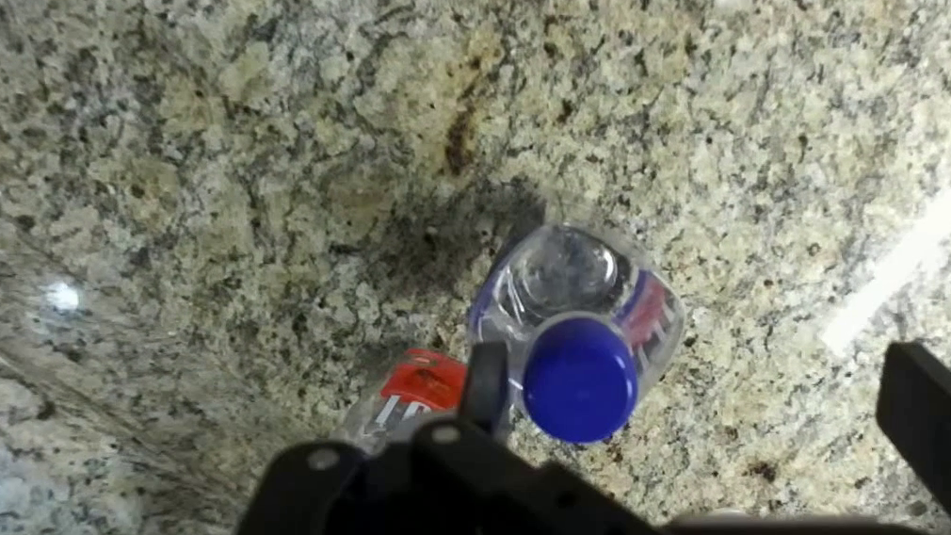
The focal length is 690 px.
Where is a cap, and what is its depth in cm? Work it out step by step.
Location: (580, 369)
Edge pixels: (580, 316), (580, 443)
Apparent span = 443 − 316 = 127 px
True span ≈ 3.3 cm
Depth = focal length × true span / apparent span = 690 × 3.3 / 127 = 17.9 cm
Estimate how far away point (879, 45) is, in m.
0.327
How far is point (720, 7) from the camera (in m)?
0.322
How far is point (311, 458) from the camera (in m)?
0.107
